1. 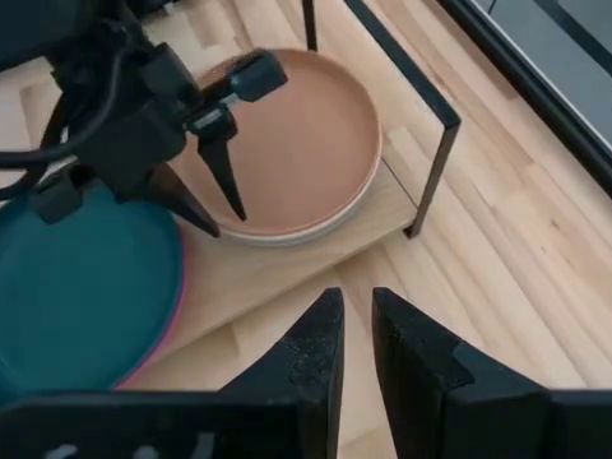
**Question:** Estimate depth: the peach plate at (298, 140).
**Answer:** 14.8 inches

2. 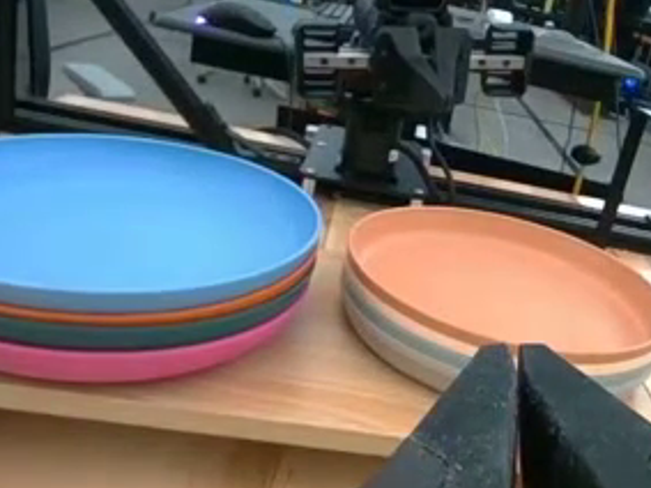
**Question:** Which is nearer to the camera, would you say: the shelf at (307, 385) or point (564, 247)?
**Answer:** The shelf at (307, 385)

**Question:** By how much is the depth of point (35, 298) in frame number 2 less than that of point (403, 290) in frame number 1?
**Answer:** 3.4 inches

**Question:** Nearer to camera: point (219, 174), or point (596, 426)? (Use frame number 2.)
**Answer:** Point (596, 426)

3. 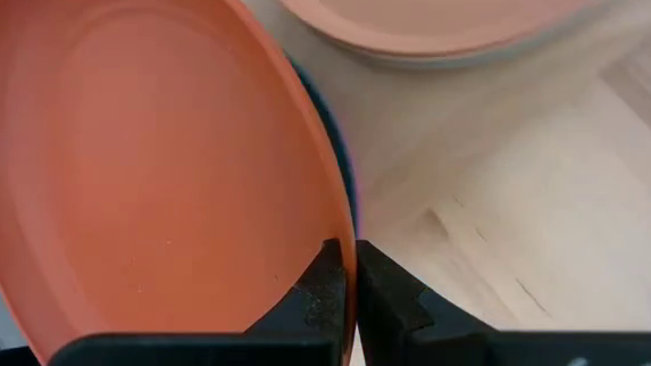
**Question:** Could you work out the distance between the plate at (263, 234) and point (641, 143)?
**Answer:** 7.7 inches

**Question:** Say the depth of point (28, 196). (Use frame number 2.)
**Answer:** 15.8 inches

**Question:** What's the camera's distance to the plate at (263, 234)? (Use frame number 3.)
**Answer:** 5.2 inches

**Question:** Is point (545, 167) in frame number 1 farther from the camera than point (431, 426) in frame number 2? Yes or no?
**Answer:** Yes

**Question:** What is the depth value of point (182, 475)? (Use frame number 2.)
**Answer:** 13.5 inches

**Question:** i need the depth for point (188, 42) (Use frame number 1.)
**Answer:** 21.2 inches

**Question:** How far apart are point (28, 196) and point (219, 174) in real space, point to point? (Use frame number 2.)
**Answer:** 3.8 inches

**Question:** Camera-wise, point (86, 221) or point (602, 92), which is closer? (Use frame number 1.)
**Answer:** Point (86, 221)

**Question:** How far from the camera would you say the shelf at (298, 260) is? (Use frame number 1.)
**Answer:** 14.1 inches

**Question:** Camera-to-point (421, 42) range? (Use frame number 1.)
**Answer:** 19.7 inches

